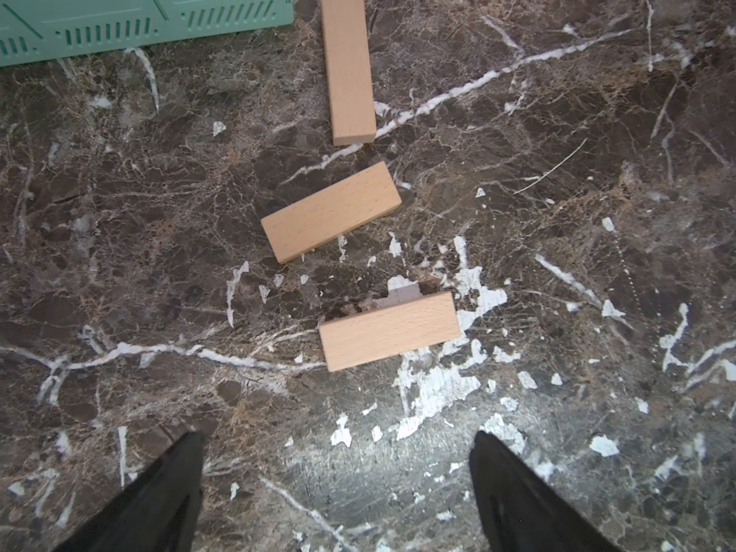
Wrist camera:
**Question:** The plank @ 361,198 within 320 millimeters of the fingers' ends? Reply YES or NO.
**Answer:** YES

